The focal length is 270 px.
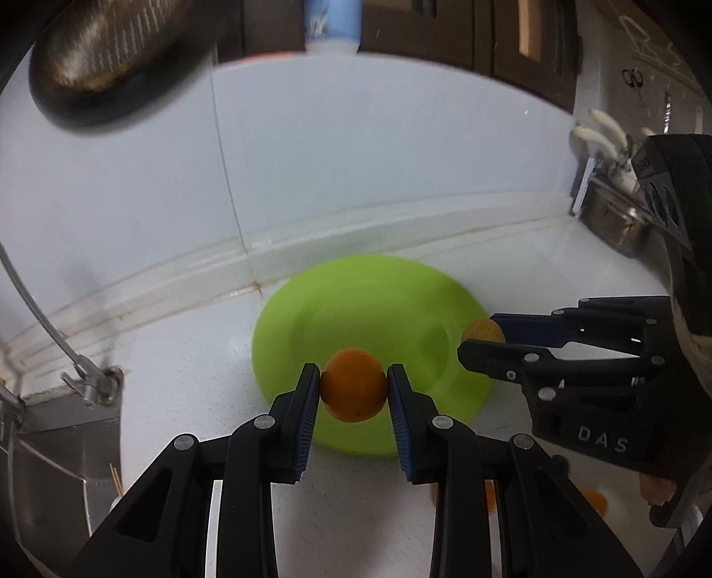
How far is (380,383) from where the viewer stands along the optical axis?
108 millimetres

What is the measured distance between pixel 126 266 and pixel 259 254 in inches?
6.36

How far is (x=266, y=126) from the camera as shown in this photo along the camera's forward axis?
8.19 inches

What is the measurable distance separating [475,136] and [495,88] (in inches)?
3.33

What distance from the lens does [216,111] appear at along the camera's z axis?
177 mm

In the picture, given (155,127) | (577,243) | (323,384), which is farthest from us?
(577,243)

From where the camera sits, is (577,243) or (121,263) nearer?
(121,263)

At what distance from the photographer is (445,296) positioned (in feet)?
0.88

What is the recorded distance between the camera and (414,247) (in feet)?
1.18

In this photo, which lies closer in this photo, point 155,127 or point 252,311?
point 155,127

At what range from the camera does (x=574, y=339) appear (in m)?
0.11

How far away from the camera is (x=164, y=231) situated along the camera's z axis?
22.8 centimetres

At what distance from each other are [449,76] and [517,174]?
22.8 centimetres

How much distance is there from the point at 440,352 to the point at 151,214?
310 mm

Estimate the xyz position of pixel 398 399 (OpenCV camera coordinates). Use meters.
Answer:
(0.016, 0.034, 0.089)

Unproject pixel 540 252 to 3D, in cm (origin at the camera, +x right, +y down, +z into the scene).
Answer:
(30.5, -8.0, 36.3)

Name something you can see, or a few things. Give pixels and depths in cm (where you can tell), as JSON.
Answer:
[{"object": "metal rack", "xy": [614, 223]}, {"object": "green plate", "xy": [379, 303], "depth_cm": 27.5}]

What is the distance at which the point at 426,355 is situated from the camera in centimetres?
23.0
